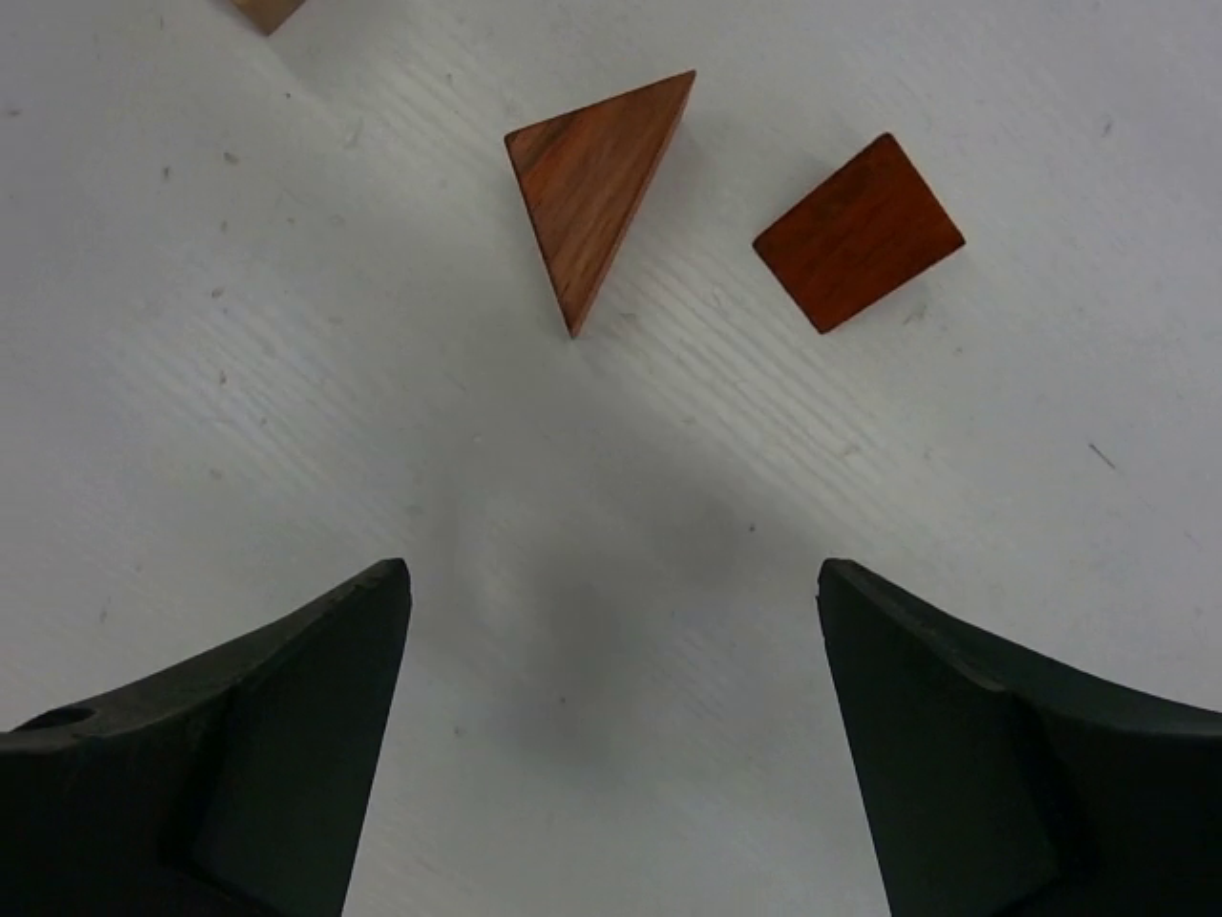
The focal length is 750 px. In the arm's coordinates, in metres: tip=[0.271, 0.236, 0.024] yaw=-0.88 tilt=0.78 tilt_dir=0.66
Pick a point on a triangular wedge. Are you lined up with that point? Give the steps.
Triangular wedge: pixel (592, 182)
Going straight down, the gripper lands at: (616, 528)
Error right in the picture ~ -0.005 m
Error up in the picture ~ 0.077 m
Picture right, in the arm's axes = (cos(yaw), sin(yaw)) = (cos(-0.88), sin(-0.88)) = (0.637, -0.771)
Picture up, in the arm's axes = (-sin(yaw), cos(yaw)) = (0.771, 0.637)
Move = error right * picture right + error up * picture up = -0.005 * (0.637, -0.771) + 0.077 * (0.771, 0.637) = (0.056, 0.053) m
Target = tip + move = (0.271, 0.236) + (0.056, 0.053) = (0.327, 0.289) m
Distance to move = sqrt(0.056**2 + 0.053**2) = 0.077 m
Lined up (within 0.02 m)? 0.077 >= 0.02, so no
